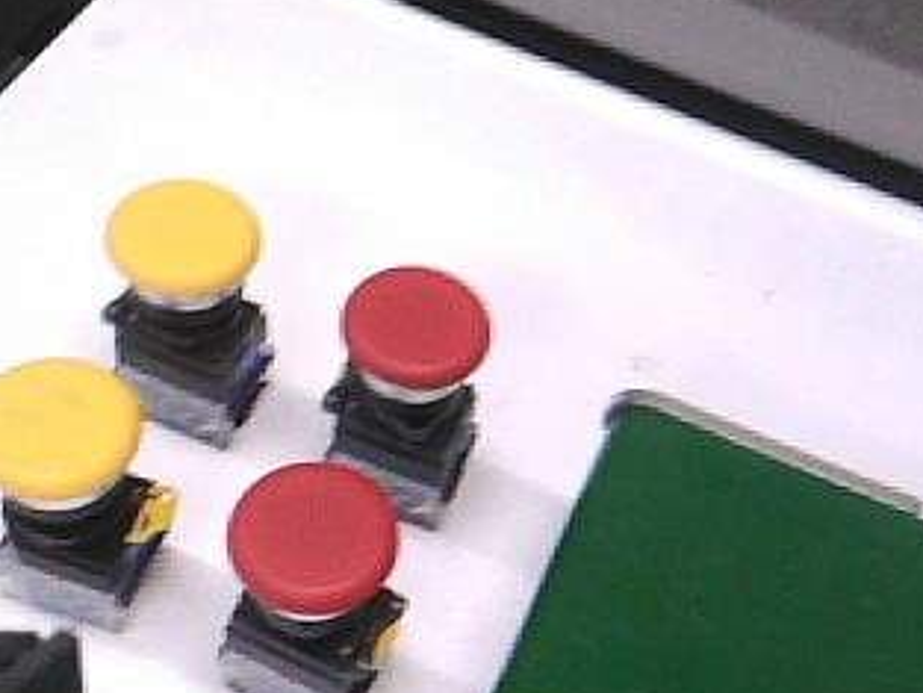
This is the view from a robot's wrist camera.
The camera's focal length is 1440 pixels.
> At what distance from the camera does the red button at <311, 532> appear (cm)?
32.1
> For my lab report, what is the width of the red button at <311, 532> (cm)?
3.7
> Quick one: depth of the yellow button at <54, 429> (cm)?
32.7
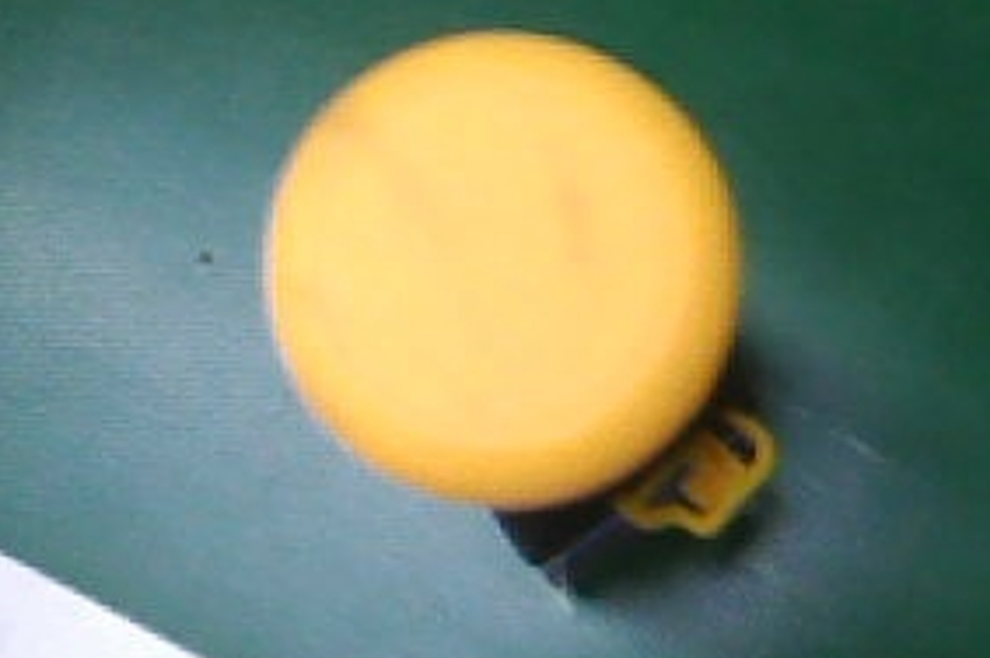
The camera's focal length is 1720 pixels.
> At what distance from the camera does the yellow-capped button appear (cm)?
13.2
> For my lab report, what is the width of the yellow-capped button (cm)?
3.6
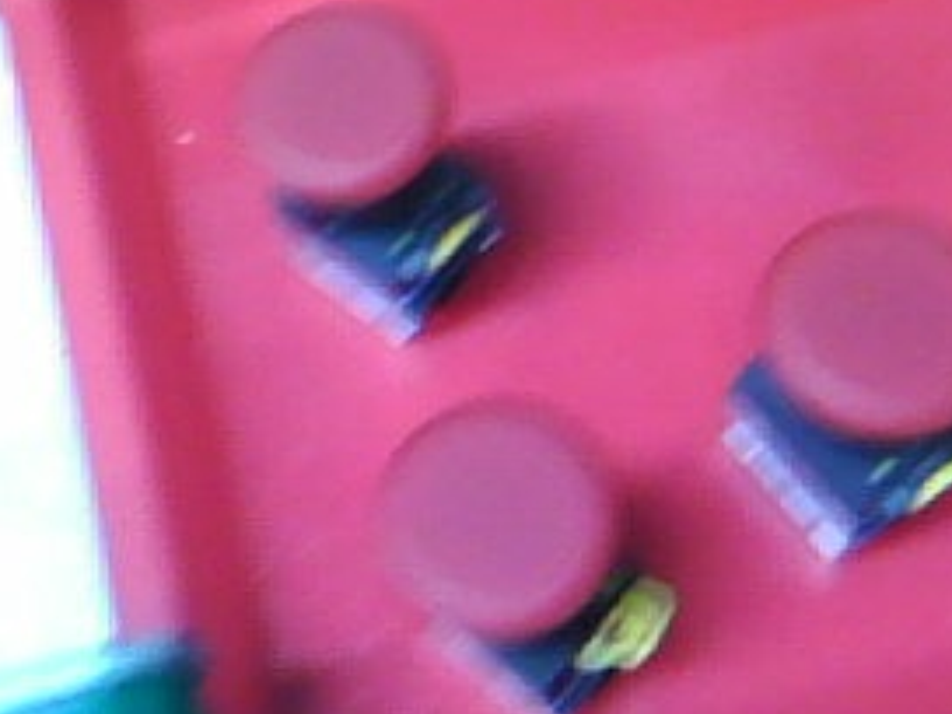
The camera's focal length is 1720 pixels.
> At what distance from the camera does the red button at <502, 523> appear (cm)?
25.9
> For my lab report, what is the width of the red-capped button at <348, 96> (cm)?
3.5
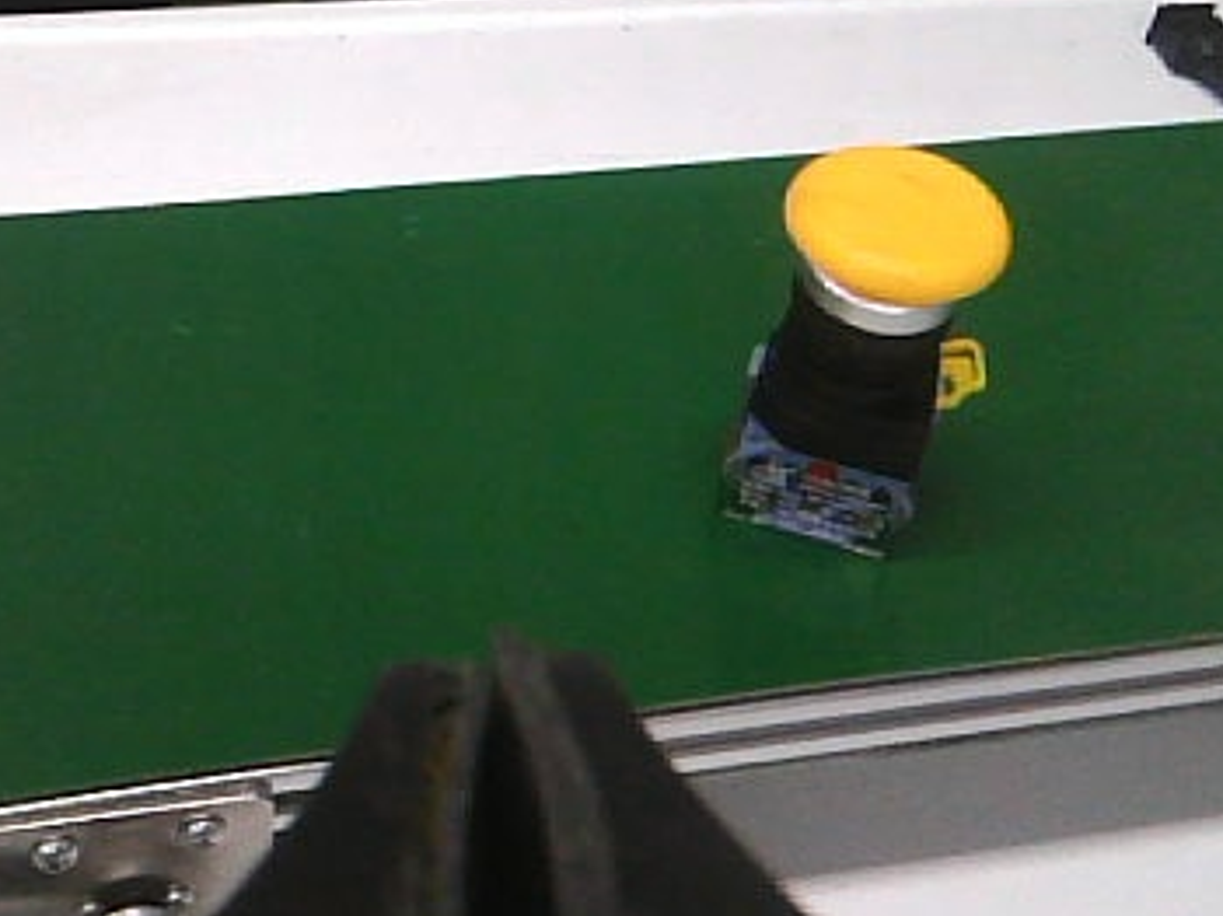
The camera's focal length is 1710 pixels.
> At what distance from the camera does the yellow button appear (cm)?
29.5
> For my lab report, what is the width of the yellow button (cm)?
3.7
